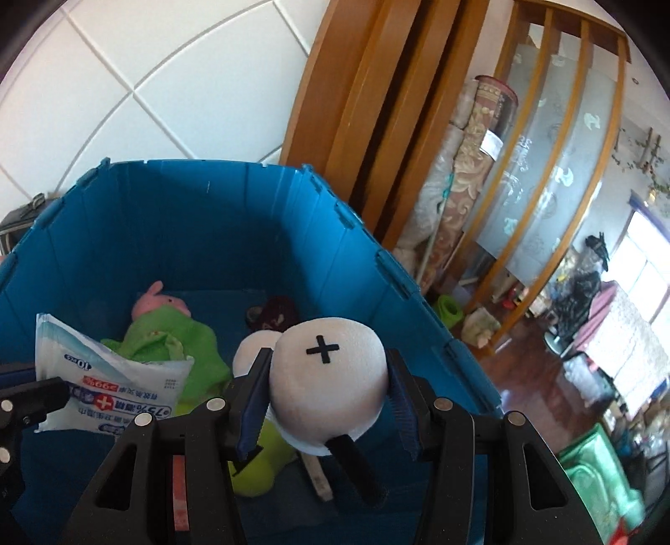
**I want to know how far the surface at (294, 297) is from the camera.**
The camera is 43.4cm from the surface at (294, 297).

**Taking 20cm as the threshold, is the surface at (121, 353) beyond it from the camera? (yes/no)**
Yes.

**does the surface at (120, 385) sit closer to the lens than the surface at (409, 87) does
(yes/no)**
Yes.

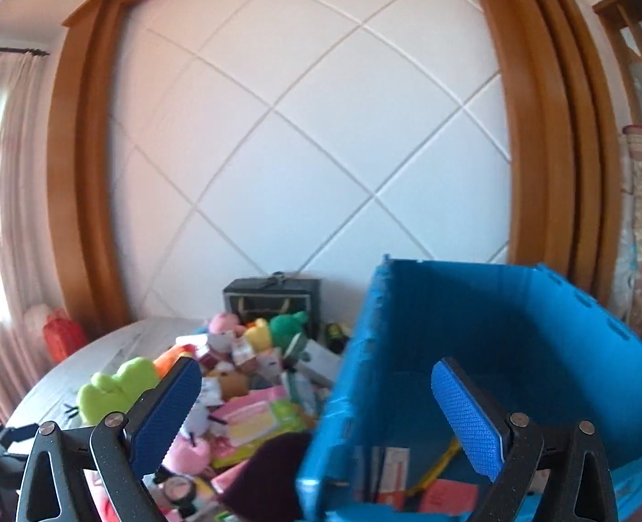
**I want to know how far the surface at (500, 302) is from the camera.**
The camera is 55.6cm from the surface at (500, 302).

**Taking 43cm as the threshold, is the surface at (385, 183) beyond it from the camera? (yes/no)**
Yes.

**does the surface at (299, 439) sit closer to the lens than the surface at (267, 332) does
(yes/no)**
Yes.

